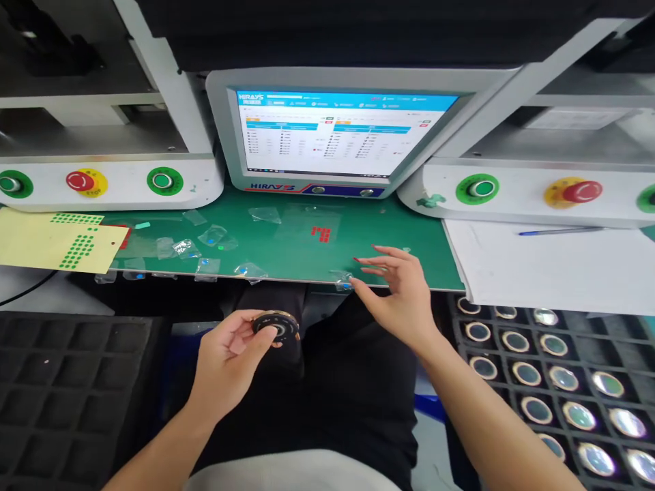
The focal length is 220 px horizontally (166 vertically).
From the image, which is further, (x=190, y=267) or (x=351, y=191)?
(x=351, y=191)

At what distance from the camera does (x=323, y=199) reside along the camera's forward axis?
42.0cm

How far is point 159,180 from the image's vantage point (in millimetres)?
281

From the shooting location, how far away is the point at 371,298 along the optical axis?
280 millimetres

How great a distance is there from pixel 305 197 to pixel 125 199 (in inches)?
12.39

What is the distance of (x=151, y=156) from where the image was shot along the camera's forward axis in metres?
0.276

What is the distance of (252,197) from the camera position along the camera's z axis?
0.389 m

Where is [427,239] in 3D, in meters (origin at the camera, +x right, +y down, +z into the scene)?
(0.157, -0.013, 0.438)

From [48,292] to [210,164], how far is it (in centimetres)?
65.3

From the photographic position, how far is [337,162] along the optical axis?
33.1 centimetres

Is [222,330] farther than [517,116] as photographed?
No

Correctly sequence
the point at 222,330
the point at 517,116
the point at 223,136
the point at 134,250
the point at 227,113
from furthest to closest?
the point at 517,116
the point at 134,250
the point at 223,136
the point at 227,113
the point at 222,330

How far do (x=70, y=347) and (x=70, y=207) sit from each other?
33.3cm

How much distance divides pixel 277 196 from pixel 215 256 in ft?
0.625

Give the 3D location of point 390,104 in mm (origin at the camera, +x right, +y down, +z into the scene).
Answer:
(59, -191, 253)

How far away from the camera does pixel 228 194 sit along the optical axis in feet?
1.252

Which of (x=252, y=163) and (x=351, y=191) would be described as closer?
(x=252, y=163)

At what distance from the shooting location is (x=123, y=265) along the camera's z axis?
0.270 metres

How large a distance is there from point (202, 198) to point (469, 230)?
0.454m

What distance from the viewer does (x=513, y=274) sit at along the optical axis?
0.423m

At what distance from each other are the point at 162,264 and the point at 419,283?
348 mm

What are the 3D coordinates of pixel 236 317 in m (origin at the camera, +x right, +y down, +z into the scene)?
(-0.088, 0.095, 0.199)

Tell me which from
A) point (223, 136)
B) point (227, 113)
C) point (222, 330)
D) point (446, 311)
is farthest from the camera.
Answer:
point (446, 311)
